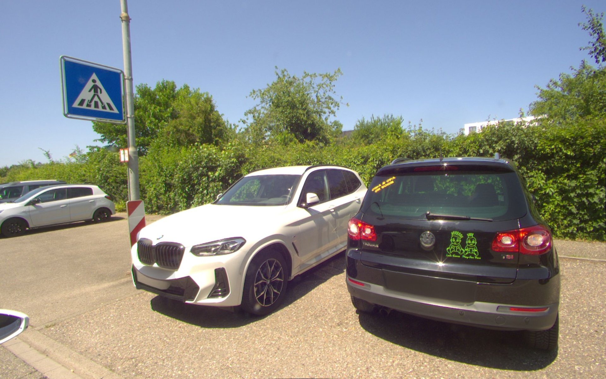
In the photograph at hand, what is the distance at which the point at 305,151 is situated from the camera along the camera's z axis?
37.6ft

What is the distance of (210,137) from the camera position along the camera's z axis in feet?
56.8

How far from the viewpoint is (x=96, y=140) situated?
27936 mm

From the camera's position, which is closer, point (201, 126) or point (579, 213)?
point (579, 213)

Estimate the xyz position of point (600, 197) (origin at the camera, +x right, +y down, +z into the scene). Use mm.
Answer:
(5653, 38, 5894)

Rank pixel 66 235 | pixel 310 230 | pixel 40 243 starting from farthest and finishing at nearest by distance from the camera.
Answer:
pixel 66 235, pixel 40 243, pixel 310 230

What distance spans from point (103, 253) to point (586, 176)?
10.2m

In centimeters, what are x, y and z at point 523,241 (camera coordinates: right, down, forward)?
(159, 32, 224)

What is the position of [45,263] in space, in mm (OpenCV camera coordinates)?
(-5181, 1312, 6239)

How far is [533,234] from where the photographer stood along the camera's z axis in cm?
222

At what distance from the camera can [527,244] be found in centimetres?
225

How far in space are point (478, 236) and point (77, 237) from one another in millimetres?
10100

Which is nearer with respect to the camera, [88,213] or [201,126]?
[88,213]

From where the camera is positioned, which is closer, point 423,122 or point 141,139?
point 423,122

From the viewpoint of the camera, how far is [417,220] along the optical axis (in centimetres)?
243

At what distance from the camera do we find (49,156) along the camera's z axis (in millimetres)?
21803

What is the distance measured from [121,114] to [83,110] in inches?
19.8

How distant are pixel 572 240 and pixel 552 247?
5.44m

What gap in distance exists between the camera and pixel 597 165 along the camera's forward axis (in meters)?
6.15

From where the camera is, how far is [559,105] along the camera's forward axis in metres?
8.70

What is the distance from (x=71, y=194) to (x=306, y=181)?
10.4 m

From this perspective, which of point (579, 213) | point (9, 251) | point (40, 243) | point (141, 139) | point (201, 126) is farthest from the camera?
point (141, 139)

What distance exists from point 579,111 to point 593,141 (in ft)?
8.10
